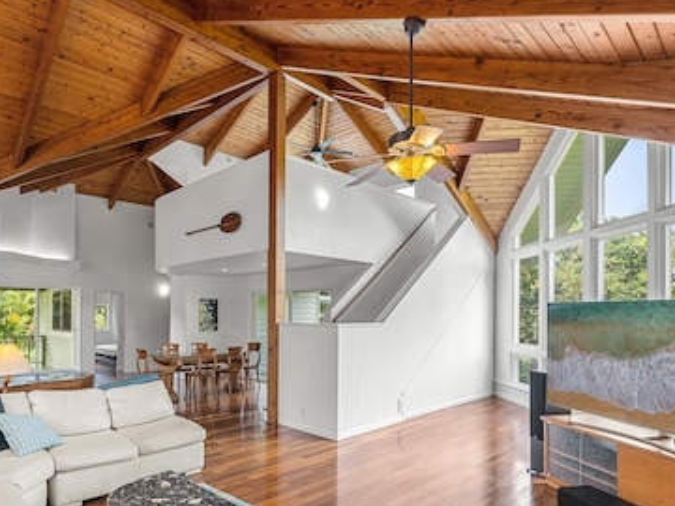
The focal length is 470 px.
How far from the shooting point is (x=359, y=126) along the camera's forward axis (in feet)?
26.5

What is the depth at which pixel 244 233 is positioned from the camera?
22.3 feet

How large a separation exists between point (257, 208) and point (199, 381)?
3.42 m

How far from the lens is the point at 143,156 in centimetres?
897

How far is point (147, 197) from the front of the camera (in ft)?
36.5

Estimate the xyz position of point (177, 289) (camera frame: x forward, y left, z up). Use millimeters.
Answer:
(9965, 3695, -844)

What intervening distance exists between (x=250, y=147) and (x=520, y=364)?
6.68 m

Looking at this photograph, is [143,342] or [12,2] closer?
[12,2]

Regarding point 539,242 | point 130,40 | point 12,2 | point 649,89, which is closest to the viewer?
point 649,89

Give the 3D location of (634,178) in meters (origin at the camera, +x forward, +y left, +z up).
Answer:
(6.26, -3.27, 0.78)

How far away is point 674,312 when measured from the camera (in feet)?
12.1

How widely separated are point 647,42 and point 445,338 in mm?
4554

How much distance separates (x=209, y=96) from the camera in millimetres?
5927

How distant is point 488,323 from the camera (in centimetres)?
856

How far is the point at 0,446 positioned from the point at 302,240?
4.47 meters

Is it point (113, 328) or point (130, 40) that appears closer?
point (130, 40)

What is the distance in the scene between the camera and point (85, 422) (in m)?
3.47

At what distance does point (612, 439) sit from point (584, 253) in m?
3.55

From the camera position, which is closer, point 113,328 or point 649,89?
point 649,89

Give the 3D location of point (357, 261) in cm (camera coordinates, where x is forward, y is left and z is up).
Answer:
(772, -21, -18)

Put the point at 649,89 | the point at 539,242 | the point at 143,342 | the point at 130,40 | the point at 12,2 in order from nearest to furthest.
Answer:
the point at 649,89 → the point at 12,2 → the point at 130,40 → the point at 539,242 → the point at 143,342

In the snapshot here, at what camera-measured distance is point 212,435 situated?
5.08 meters

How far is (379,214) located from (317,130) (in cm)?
273
